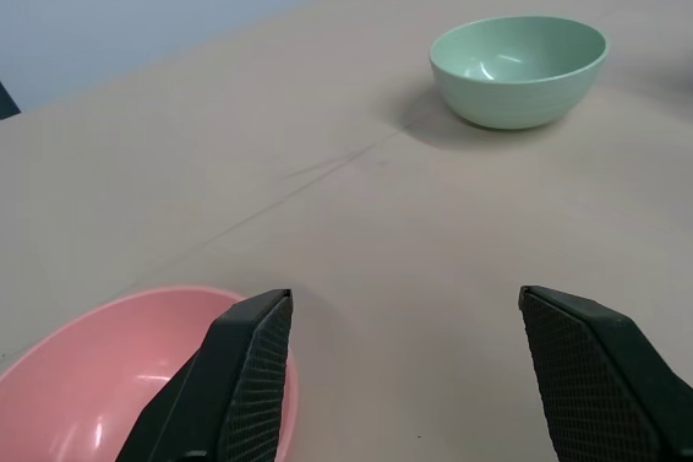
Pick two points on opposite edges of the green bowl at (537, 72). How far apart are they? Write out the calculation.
Actual span ≈ 11.5 cm
Edges: (434, 72), (598, 72)
Span in pixels = 598 - 434 = 164 px
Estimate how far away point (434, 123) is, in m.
0.401
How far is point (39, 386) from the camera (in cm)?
22.1
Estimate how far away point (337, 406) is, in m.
0.226
